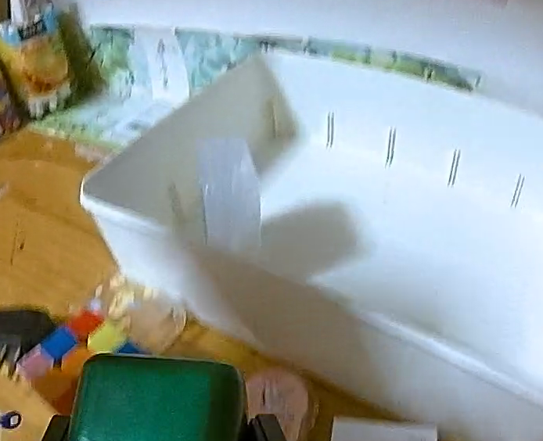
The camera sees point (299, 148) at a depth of 46cm.
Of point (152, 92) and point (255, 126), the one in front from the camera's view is point (255, 126).
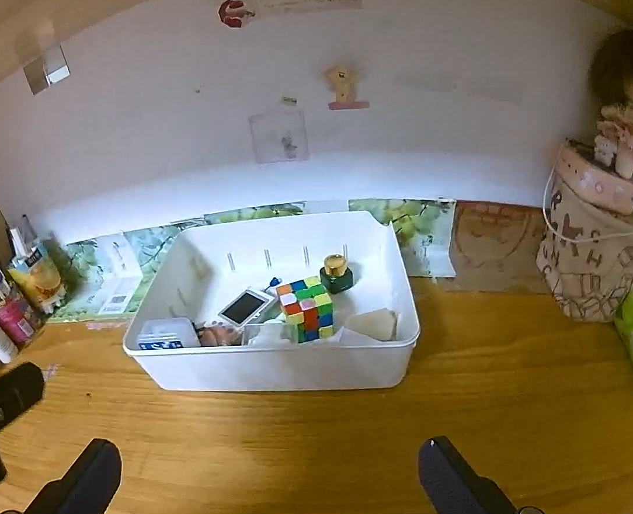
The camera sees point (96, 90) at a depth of 41cm.
